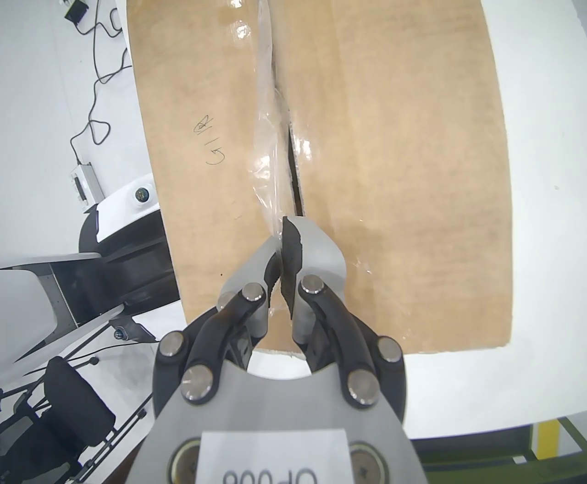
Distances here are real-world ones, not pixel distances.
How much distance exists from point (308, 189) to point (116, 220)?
0.84 metres

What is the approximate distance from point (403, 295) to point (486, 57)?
147 mm

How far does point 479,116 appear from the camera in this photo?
0.373ft

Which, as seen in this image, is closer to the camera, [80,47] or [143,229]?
[143,229]

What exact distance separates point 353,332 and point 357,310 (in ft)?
0.29

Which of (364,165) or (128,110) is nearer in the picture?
(364,165)

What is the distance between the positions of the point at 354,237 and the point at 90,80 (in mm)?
1668

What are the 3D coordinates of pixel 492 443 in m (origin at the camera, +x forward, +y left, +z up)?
(0.291, -0.327, -0.331)

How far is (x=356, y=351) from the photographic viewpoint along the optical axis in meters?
0.06

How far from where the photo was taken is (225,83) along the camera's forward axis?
154 millimetres

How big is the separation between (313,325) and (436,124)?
0.426 ft

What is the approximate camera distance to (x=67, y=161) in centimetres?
122.2

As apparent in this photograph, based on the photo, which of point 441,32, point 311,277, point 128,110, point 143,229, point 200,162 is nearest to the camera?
point 311,277

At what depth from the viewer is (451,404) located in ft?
0.96

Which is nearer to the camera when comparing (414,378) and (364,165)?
(364,165)

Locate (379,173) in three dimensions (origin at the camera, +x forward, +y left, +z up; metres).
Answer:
(0.133, -0.058, 0.037)

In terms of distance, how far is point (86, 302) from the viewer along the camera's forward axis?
0.66 meters

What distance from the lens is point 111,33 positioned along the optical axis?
101.7 cm

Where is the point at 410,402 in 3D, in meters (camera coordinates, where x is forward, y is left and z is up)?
(0.309, -0.187, -0.253)

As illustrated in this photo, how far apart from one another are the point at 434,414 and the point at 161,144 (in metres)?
0.49

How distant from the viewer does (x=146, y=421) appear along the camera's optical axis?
49.72 inches

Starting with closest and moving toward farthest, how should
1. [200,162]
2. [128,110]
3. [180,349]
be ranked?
[180,349], [200,162], [128,110]

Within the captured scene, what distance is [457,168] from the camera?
0.12 m
